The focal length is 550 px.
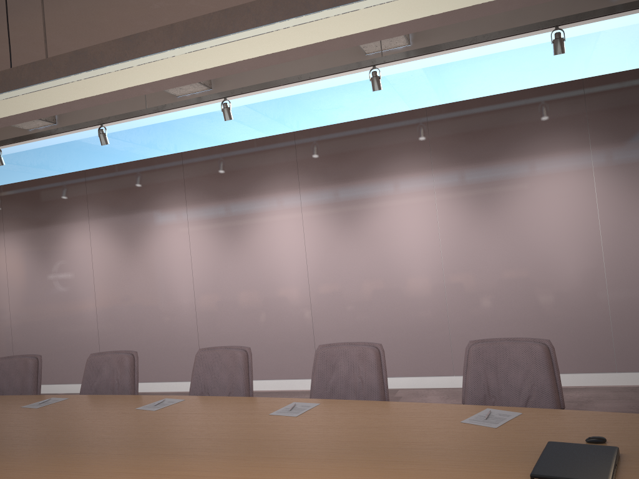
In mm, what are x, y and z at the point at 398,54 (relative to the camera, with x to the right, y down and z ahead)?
(688, -1612, 4820)

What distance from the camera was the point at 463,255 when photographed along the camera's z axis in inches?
232

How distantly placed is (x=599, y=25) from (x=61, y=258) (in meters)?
7.24

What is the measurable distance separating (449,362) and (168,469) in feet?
14.1

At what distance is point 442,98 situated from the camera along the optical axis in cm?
629

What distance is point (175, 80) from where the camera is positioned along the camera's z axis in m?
4.57

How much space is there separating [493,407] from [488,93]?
174 inches

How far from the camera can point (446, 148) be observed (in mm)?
5943

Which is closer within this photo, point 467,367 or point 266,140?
point 467,367

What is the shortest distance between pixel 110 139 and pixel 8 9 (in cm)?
484

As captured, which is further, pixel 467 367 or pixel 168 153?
pixel 168 153

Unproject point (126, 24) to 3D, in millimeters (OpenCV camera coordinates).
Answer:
(-1209, -1354, 3475)

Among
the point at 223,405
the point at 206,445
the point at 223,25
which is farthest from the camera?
the point at 223,405

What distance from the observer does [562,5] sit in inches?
219

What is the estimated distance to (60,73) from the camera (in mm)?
2487

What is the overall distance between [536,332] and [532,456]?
4.00 metres

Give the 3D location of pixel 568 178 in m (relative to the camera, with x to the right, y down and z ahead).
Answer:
(2.49, -0.62, 5.54)

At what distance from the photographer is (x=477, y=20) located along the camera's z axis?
5842 millimetres

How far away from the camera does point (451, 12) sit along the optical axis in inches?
148

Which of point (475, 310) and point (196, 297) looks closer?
point (475, 310)

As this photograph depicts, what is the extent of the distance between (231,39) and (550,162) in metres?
4.33

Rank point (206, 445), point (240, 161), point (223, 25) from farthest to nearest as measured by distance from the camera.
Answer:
point (240, 161), point (206, 445), point (223, 25)

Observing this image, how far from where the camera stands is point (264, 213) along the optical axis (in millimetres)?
6663
